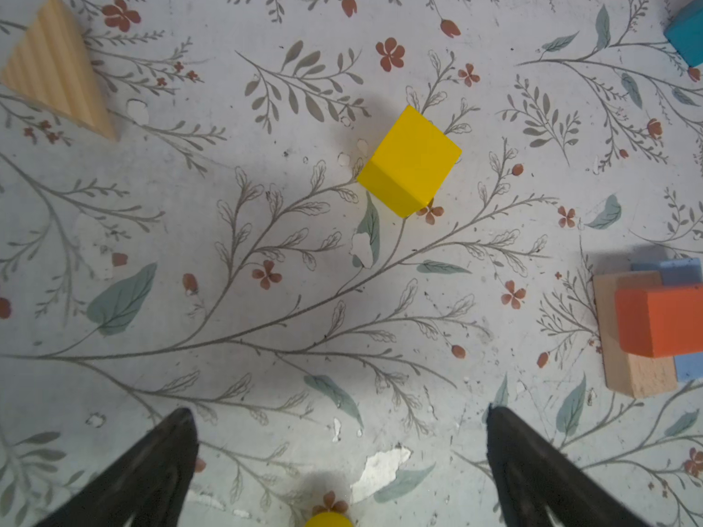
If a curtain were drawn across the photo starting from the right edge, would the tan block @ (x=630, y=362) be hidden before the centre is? Yes.
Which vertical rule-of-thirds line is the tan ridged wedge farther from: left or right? Right.
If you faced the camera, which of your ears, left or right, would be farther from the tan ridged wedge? Left.
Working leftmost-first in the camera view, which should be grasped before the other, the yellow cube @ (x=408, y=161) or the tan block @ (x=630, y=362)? The yellow cube.
